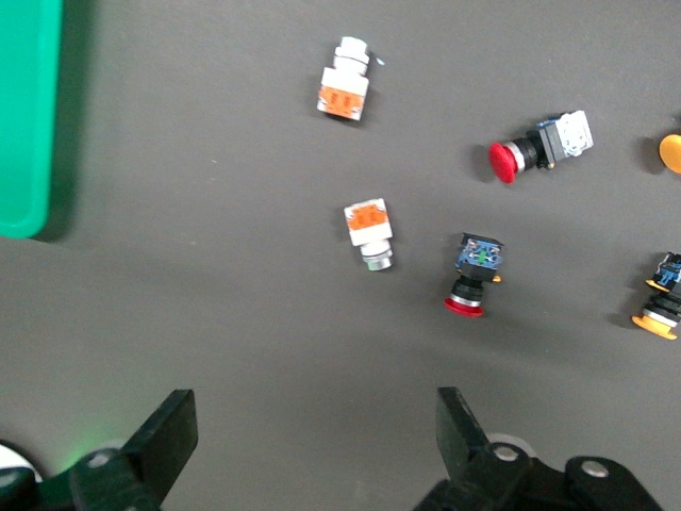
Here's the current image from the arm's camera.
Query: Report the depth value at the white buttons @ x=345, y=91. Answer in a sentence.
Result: The white buttons @ x=345, y=91 appears at a camera distance of 34.5 cm.
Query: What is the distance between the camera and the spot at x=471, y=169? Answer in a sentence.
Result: From where the picture was taken, the spot at x=471, y=169 is about 38.4 cm away.
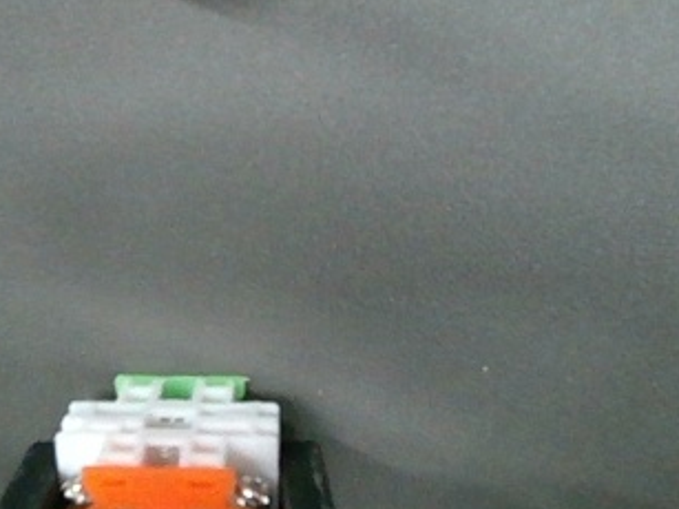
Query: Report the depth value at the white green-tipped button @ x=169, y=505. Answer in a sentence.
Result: The white green-tipped button @ x=169, y=505 appears at a camera distance of 13.2 cm.
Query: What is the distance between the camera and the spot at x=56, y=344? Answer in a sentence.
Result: From where the picture was taken, the spot at x=56, y=344 is about 15.5 cm away.
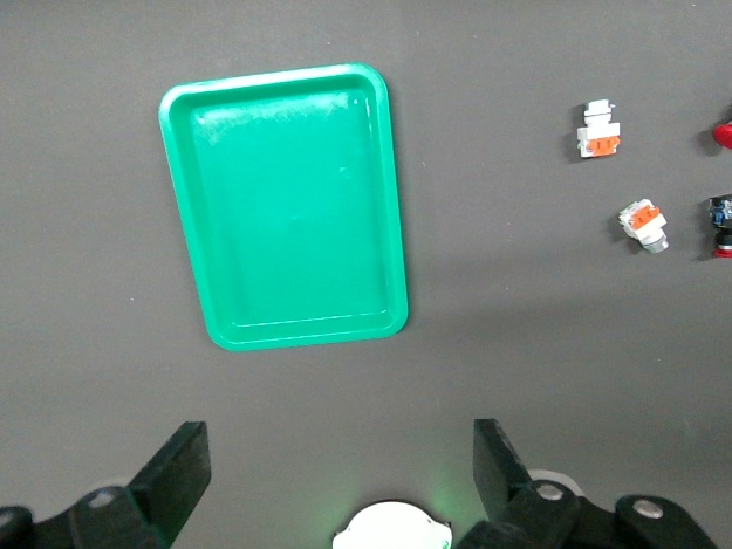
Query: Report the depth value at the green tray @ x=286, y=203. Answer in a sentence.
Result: The green tray @ x=286, y=203 appears at a camera distance of 57.3 cm.
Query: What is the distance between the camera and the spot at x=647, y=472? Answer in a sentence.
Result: From where the picture was taken, the spot at x=647, y=472 is about 67.0 cm away.
